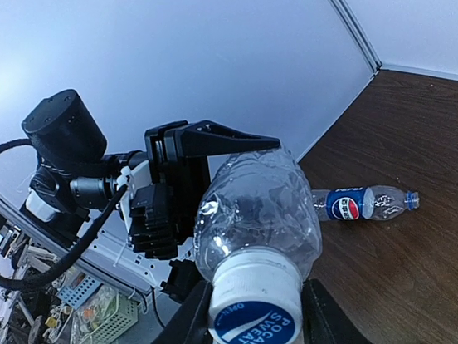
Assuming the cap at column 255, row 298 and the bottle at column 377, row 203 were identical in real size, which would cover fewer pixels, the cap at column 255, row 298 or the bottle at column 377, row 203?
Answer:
The bottle.
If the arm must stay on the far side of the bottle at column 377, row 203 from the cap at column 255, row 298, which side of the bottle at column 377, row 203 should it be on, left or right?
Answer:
Right.
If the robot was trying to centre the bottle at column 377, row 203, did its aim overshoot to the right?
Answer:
No.
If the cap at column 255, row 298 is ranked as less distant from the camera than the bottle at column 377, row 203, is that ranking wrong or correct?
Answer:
Correct.
